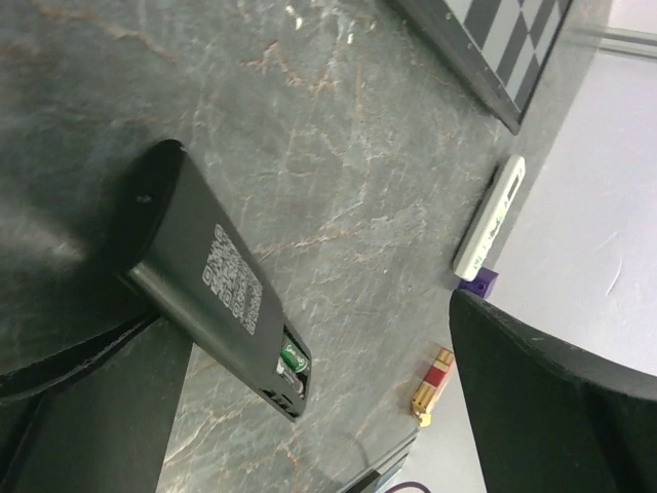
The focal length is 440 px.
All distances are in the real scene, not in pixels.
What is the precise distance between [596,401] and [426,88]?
20.2 centimetres

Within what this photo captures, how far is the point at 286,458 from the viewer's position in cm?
29.0

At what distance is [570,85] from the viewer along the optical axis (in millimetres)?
622

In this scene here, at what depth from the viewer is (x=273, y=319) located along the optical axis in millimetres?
167

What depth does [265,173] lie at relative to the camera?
0.159 m

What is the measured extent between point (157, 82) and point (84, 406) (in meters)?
0.077

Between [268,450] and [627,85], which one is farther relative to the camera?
[627,85]

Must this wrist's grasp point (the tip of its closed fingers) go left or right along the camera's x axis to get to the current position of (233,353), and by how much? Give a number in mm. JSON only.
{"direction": "left", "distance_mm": 26}

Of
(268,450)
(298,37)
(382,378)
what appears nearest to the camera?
(298,37)

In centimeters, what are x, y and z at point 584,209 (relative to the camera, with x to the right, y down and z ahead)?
(40.7, -6.0, 70.4)

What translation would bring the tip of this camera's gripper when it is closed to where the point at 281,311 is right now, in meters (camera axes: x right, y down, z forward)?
(-0.016, 0.007, 0.028)

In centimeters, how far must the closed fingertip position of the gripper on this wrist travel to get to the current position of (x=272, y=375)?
3.9

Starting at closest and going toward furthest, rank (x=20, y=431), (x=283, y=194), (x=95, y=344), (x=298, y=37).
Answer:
(x=20, y=431), (x=95, y=344), (x=298, y=37), (x=283, y=194)

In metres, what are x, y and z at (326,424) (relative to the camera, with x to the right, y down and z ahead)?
(-0.001, 0.133, 0.329)

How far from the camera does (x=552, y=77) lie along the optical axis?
50.2 centimetres

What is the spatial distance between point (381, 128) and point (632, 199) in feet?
2.102

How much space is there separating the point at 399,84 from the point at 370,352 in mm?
209

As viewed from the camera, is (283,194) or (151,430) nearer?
(151,430)

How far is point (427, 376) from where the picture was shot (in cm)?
59.5

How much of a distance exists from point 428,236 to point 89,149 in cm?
28.1

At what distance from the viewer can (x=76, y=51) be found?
9.3cm

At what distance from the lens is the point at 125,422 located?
0.321 feet

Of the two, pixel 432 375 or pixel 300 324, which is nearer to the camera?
pixel 300 324

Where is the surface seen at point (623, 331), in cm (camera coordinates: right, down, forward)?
(43.9, 12.6, 65.7)

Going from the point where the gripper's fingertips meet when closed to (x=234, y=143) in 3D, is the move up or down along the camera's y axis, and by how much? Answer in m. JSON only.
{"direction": "up", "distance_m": 0.052}

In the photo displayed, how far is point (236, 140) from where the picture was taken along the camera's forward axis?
14.1 centimetres

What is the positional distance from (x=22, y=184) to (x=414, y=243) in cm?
26.6
